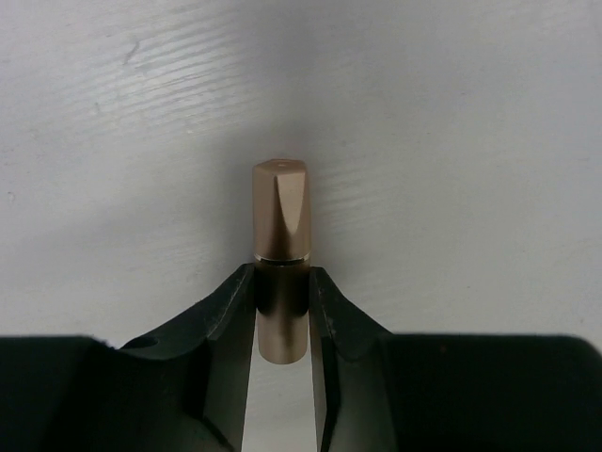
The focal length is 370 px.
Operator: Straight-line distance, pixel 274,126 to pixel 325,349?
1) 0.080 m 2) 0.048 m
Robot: 1
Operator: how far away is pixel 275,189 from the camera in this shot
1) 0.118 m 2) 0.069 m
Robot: 1
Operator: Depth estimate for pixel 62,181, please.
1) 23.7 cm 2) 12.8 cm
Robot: 2
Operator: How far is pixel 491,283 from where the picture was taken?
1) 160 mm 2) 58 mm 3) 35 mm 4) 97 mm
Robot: 1
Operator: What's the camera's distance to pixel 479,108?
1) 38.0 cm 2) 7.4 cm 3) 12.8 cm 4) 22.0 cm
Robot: 3
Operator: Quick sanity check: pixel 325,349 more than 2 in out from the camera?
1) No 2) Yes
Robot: 2
